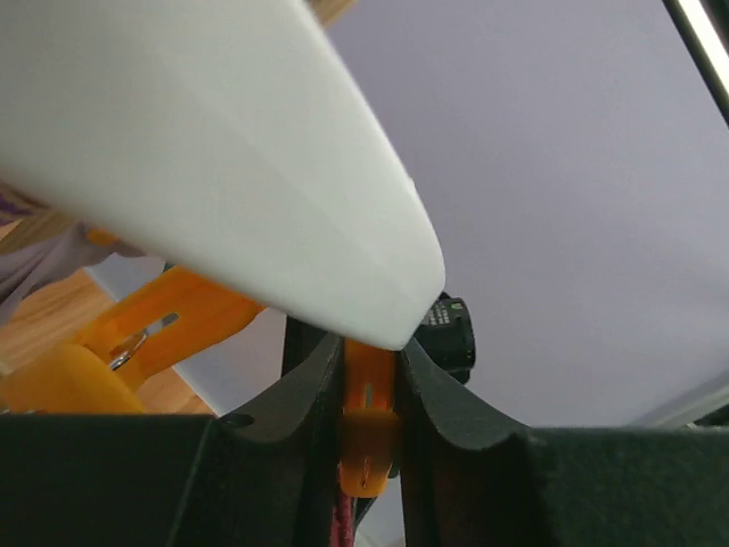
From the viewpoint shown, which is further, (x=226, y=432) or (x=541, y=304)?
(x=541, y=304)

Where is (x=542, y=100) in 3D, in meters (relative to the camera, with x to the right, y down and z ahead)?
(0.250, -0.258, 0.648)

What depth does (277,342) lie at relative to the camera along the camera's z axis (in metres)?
0.816

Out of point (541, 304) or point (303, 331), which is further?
point (541, 304)

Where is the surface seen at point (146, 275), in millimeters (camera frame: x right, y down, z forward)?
(-402, -3, 787)

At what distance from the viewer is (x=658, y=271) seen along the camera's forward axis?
0.709 meters

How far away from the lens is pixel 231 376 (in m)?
0.840

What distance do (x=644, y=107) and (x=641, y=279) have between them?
0.869 feet

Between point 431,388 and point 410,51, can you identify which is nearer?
point 431,388

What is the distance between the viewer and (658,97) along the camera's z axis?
0.642 m

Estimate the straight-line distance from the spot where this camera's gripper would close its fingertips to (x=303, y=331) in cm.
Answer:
9.8

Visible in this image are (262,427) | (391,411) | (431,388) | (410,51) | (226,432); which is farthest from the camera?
(410,51)

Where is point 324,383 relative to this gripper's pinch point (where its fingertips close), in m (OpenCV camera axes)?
(-0.009, 0.002, -0.055)

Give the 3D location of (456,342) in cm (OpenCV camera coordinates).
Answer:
(6.1, 4.8, 32.6)

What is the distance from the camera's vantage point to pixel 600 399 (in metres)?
0.777

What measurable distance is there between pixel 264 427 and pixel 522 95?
689 mm

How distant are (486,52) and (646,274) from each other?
0.429m

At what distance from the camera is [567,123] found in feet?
2.148

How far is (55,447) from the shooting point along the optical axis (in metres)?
0.032

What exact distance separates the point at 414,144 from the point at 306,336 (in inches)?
19.91

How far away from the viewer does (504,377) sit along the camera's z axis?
77.1 cm

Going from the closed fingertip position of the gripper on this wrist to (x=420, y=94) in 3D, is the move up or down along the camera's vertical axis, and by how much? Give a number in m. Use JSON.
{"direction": "up", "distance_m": 0.291}

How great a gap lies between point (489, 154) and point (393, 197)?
63.6cm

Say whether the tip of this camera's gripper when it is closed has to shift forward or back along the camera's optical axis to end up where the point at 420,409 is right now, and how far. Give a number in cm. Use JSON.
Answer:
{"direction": "back", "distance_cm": 6.7}

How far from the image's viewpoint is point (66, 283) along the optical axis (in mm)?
675

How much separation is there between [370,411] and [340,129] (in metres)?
0.072

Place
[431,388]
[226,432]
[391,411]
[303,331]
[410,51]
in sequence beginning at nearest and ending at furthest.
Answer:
[226,432], [431,388], [391,411], [303,331], [410,51]
